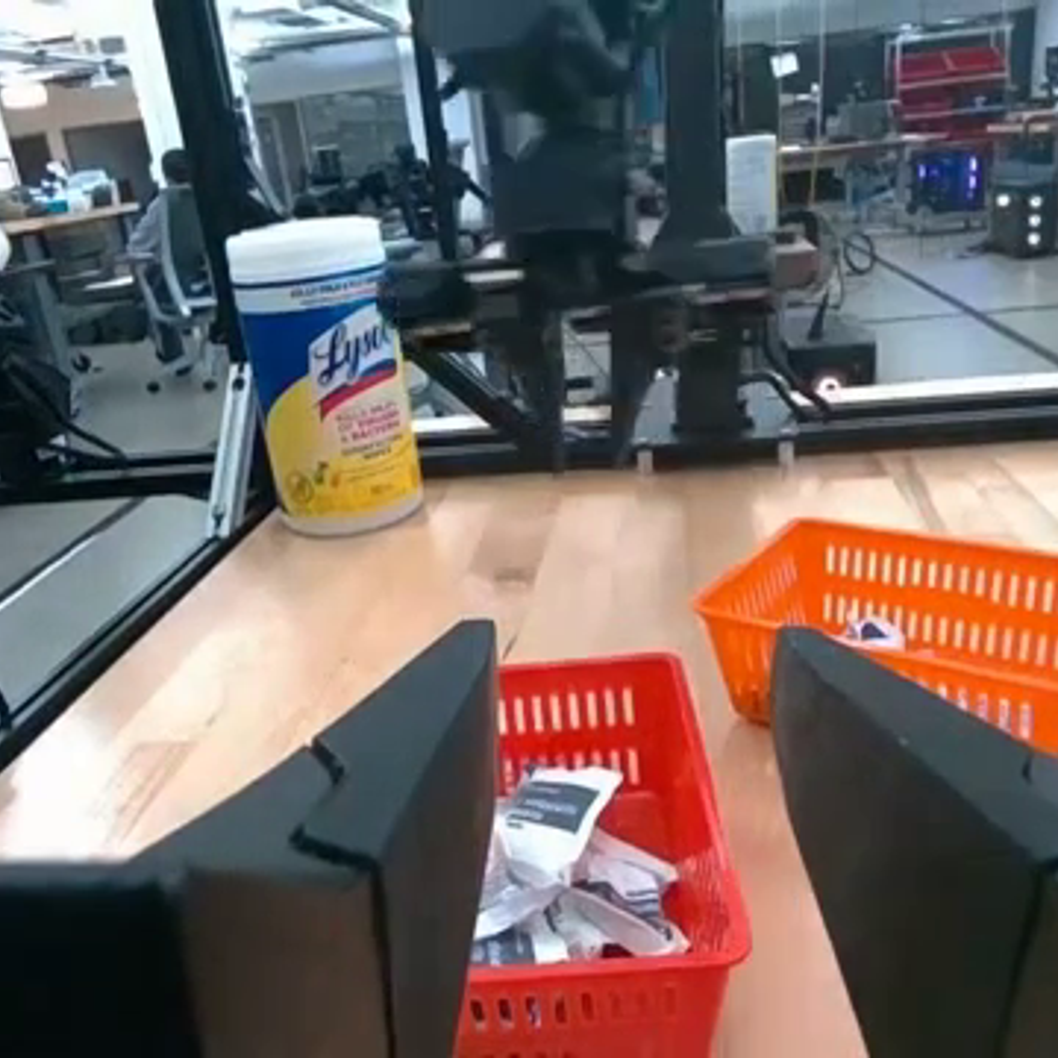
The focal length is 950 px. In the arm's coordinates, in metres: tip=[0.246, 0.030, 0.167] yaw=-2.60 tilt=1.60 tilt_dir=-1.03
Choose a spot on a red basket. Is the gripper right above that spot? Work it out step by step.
Red basket: at (595, 715)
Spot straight below the gripper: below the image
Offset right in the image: about -0.004 m
Offset up in the image: about 0.236 m
Image right, in the arm's axes = (cos(yaw), sin(yaw)) = (cos(-2.60), sin(-2.60)) = (-0.857, -0.516)
Image up, in the arm's axes = (-sin(yaw), cos(yaw)) = (0.516, -0.857)
Move = offset right * image right + offset up * image up = -0.004 * (-0.857, -0.516) + 0.236 * (0.516, -0.857) = (0.125, -0.200) m
New position = tip + move = (0.246, 0.030) + (0.125, -0.200) = (0.371, -0.170) m
Distance to move = sqrt(0.125^2 + (-0.200)^2) = 0.236 m
Lined up (within 0.02 m)? 0.236 >= 0.02, so no
